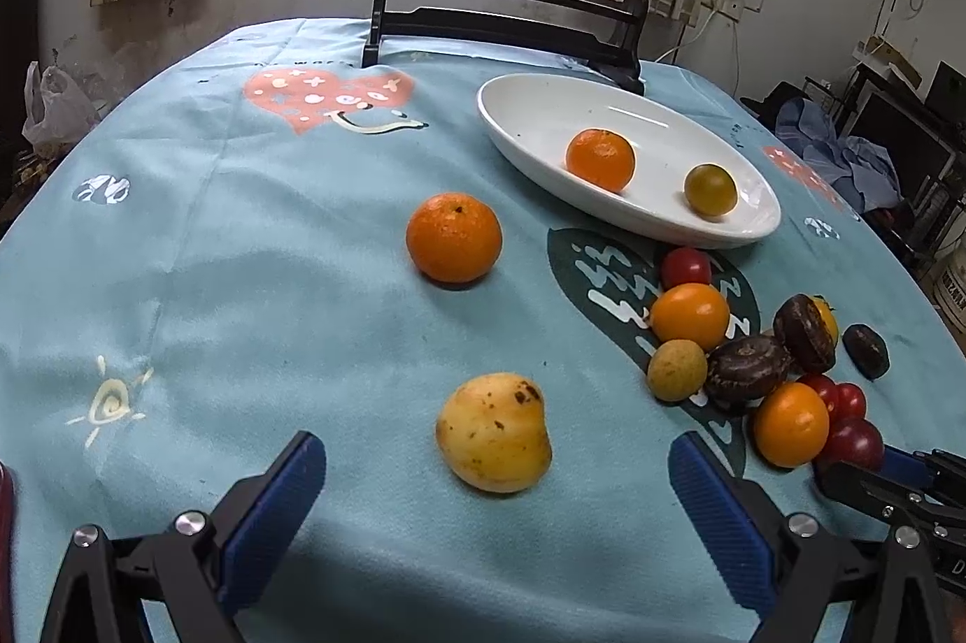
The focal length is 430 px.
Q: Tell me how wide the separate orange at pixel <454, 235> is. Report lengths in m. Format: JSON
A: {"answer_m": 0.044}
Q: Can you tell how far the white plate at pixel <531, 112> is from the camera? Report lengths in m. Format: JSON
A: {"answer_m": 0.349}
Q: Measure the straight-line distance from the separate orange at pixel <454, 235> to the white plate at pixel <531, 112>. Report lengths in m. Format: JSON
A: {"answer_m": 0.222}
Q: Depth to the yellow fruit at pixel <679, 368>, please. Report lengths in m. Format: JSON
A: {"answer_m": 0.168}
